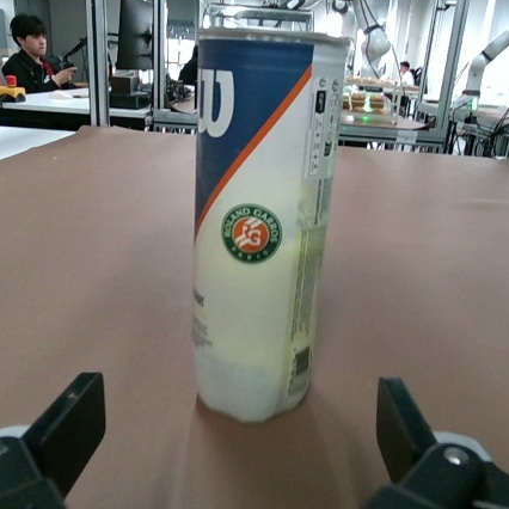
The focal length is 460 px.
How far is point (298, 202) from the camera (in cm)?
22.0
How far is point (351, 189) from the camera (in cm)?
84.3
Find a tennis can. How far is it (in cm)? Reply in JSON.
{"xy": [270, 85], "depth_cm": 19.9}
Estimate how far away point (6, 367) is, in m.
0.301
